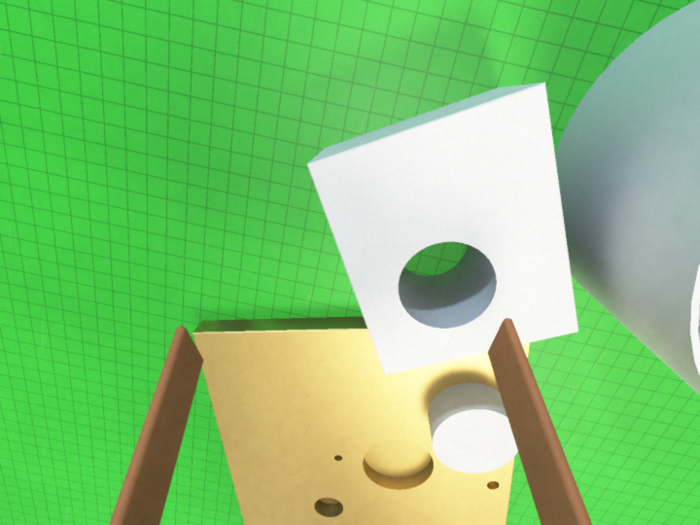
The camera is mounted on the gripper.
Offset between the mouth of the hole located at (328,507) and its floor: 0.009 meters
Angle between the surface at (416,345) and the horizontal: 0°
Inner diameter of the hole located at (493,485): 0.007 meters
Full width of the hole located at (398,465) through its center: 0.042 meters
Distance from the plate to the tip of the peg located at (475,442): 0.019 meters
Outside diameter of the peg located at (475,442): 0.043 meters
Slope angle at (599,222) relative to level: 90°
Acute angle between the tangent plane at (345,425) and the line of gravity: 90°
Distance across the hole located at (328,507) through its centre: 0.019 meters
